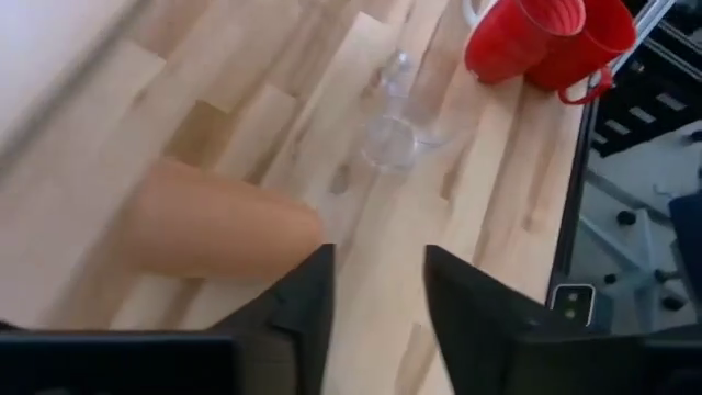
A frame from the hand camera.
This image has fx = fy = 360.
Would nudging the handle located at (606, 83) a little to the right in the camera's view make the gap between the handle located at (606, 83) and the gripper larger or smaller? Larger
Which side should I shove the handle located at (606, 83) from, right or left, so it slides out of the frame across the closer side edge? Left
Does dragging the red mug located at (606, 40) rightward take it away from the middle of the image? Yes
